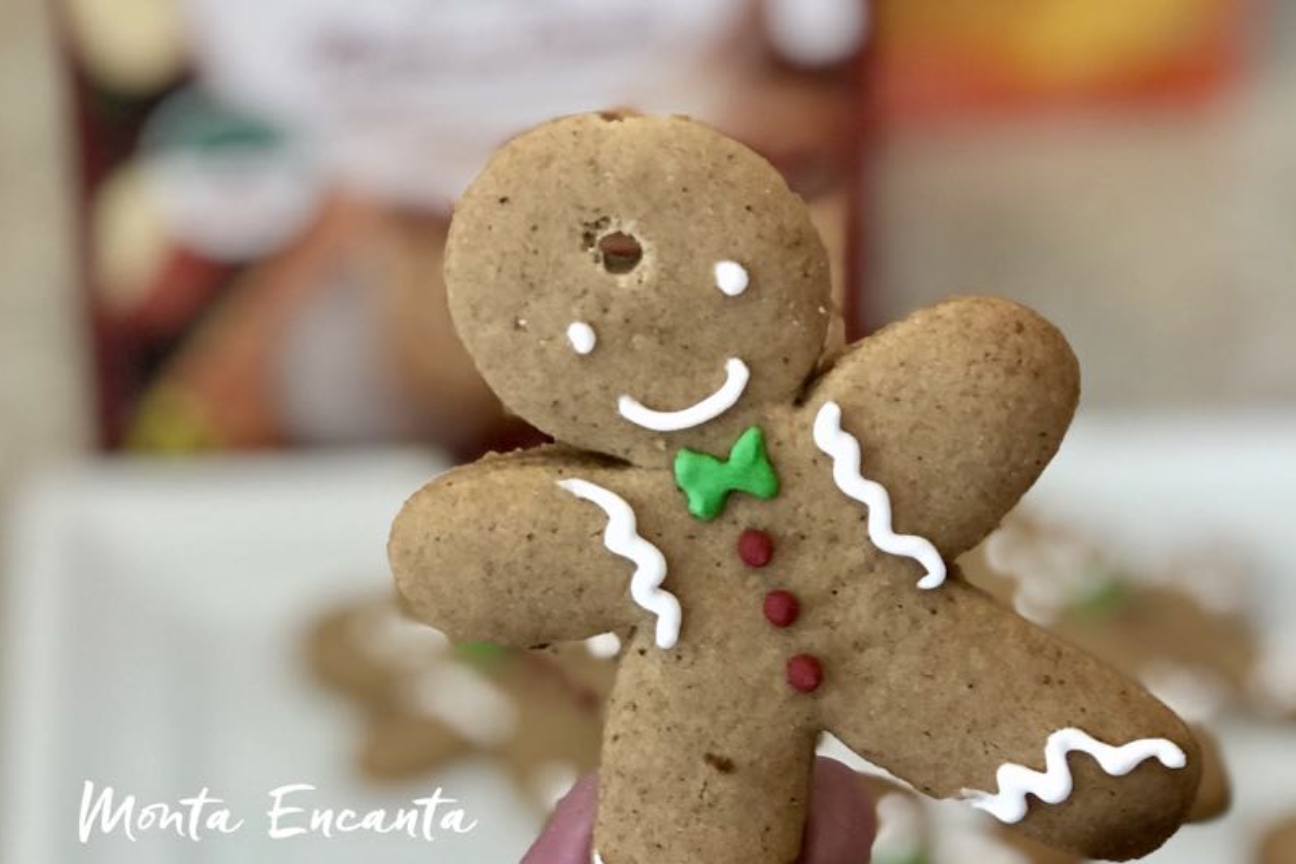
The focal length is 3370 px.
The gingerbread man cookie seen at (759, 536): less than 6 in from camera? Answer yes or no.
No
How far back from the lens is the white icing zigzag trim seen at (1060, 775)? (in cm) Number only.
35.8
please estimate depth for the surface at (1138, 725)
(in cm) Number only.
36.0
